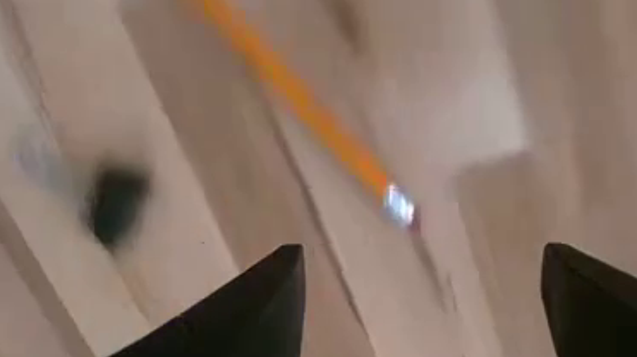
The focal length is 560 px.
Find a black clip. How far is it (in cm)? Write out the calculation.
Position in the image: (115, 203)
Edges: (90, 198), (137, 214)
Apparent size = sqrt((137 - 90)^2 + (214 - 198)^2) = 50 px
Actual size: about 2.1 cm
Distance from the camera = focal length * actual size / apparent size = 560 * 2.1 / 50 = 23.5 cm
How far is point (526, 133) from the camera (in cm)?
20.7
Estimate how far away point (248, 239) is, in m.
0.23
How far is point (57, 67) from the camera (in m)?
0.21
